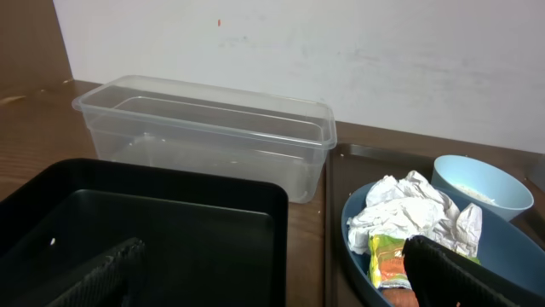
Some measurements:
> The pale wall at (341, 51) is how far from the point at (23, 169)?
0.547 m
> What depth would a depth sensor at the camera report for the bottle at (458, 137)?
I can't answer that: there isn't a bottle in the photo.
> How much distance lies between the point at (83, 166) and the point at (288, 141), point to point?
0.248 m
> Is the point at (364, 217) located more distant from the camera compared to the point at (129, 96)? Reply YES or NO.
NO
